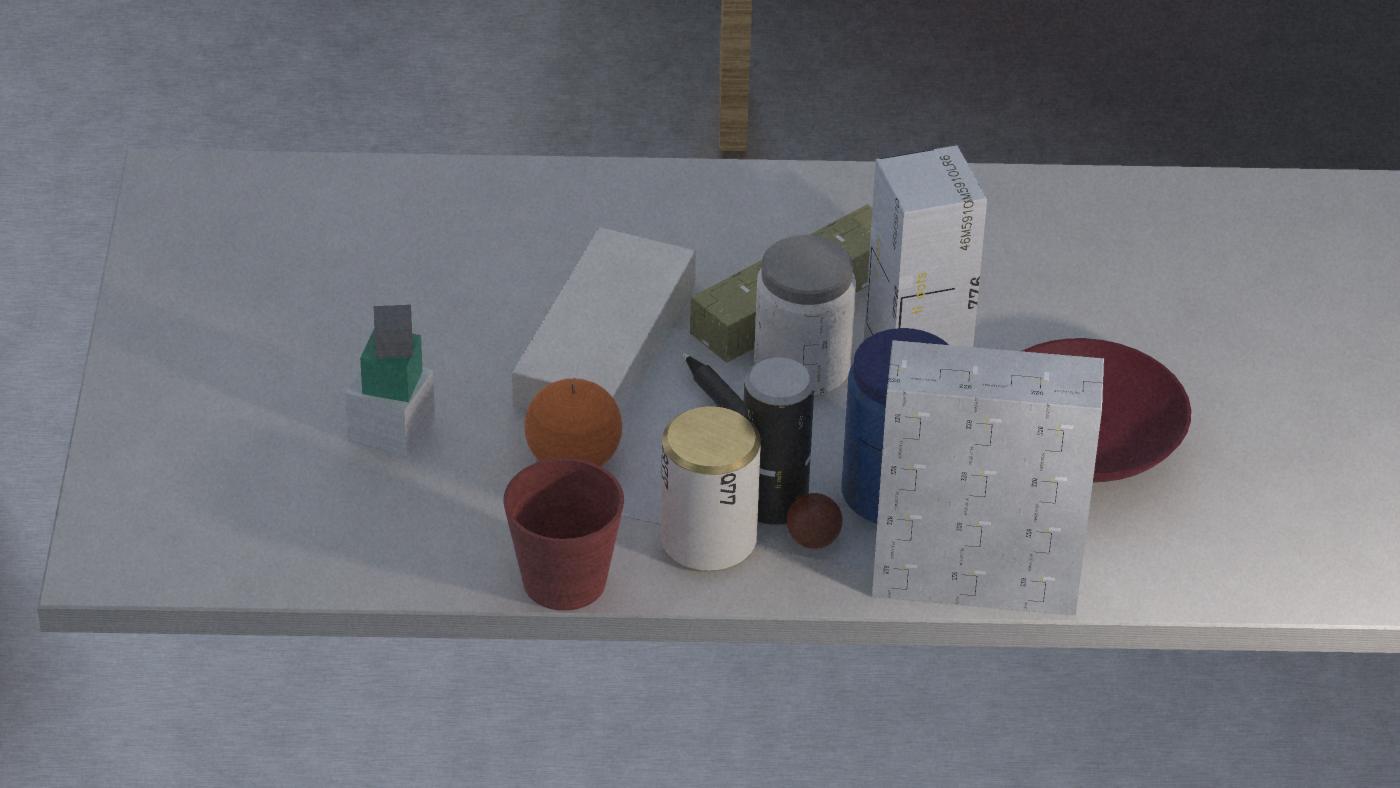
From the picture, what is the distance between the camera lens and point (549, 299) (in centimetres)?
296.9

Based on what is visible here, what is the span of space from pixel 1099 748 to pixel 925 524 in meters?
1.136

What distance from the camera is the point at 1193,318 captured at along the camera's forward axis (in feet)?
9.735

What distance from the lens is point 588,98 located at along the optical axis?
4541 millimetres

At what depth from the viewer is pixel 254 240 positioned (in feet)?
9.903

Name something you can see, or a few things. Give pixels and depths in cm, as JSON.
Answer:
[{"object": "block", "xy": [390, 372], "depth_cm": 277.9}, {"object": "can", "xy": [709, 488], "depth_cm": 267.3}]

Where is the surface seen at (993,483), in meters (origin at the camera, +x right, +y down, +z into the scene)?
(0.215, 0.066, 2.627)

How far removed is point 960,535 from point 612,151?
6.123 feet

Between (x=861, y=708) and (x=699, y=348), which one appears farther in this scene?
(x=861, y=708)

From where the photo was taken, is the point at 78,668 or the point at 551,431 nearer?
the point at 551,431

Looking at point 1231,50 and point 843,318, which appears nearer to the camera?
point 843,318

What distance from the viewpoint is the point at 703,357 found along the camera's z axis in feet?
9.576

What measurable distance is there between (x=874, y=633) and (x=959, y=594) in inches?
2.78

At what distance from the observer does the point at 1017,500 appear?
2.636 metres

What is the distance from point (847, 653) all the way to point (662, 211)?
0.907 m

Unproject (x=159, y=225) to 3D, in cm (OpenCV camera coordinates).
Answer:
(-45.7, -14.2, 303.1)

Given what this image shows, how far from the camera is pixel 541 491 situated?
2.710 metres

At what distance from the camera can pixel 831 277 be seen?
2.822 meters
